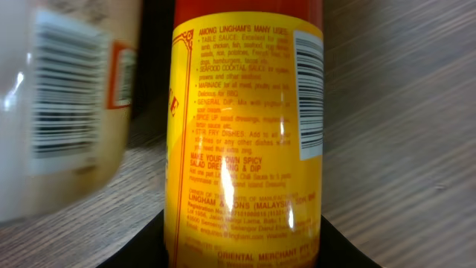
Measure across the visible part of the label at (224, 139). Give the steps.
Actual span ≈ 4.1 cm
Opposite edges: (167, 138), (321, 142)
Span in pixels = √((321 − 167)² + (142 − 138)²) = 154 px
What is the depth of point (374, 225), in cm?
13.9
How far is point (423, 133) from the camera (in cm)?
13.2
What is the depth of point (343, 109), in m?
0.121
